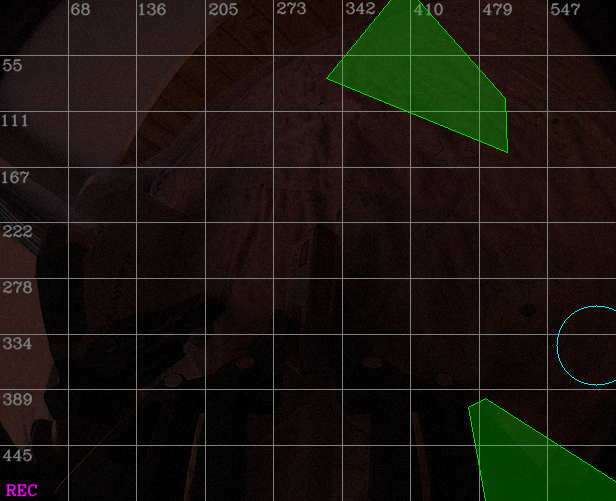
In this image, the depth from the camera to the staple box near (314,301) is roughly 10 cm.
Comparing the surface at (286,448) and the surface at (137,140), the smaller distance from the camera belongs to the surface at (286,448).
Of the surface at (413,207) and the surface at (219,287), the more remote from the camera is the surface at (219,287).
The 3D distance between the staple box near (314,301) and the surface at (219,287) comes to 14 cm.
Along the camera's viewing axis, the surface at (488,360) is 7 cm out.
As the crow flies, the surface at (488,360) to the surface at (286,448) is 11 cm.
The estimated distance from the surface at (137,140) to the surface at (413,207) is 87 cm.
